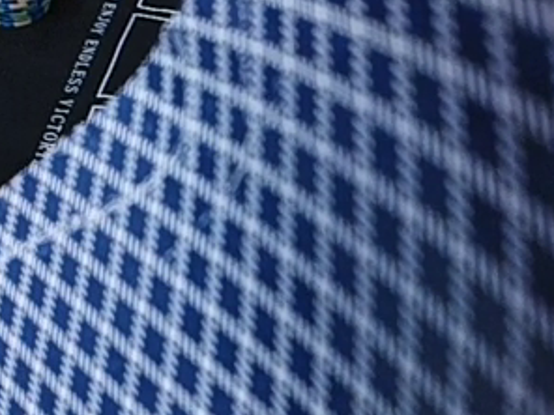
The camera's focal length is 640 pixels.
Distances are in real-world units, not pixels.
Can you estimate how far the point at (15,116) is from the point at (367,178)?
Roughly 0.30 m.
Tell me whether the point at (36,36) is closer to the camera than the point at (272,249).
No.
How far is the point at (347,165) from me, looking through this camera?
Roughly 0.05 m.
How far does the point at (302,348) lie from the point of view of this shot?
Roughly 0.05 m.
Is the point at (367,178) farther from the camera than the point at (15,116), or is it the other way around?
The point at (15,116).
